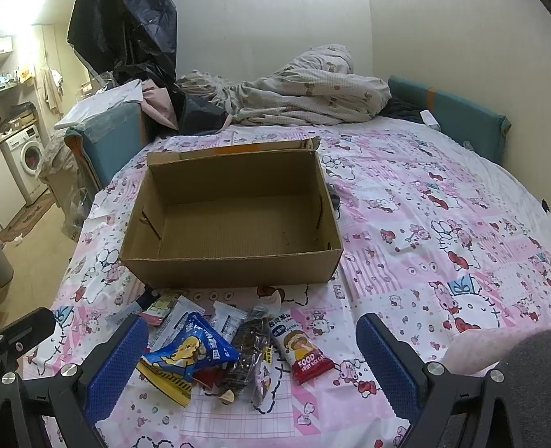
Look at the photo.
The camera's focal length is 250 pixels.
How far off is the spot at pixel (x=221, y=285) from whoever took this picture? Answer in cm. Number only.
35.3
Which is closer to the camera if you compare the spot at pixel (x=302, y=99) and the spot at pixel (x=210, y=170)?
spot at pixel (x=210, y=170)
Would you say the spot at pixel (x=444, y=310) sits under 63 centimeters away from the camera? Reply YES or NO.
YES.
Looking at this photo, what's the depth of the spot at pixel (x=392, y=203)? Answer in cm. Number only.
49.9
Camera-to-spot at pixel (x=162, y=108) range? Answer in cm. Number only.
98.3
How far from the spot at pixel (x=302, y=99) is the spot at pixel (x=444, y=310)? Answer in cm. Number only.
101.6
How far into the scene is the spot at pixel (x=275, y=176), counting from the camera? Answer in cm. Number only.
43.0
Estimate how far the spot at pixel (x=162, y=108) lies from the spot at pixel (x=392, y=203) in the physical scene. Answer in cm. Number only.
101.4
